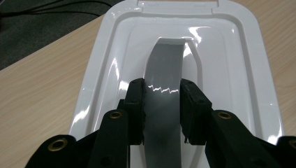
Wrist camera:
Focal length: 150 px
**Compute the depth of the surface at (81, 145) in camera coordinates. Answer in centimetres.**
~6.4 centimetres

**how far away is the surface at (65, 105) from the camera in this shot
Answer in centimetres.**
~27.9 centimetres

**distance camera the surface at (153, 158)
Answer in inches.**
~3.3 inches

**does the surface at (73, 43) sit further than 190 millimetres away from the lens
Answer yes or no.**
Yes

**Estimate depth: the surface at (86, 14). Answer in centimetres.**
~123.9 centimetres

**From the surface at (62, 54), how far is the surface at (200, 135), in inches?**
~13.2 inches

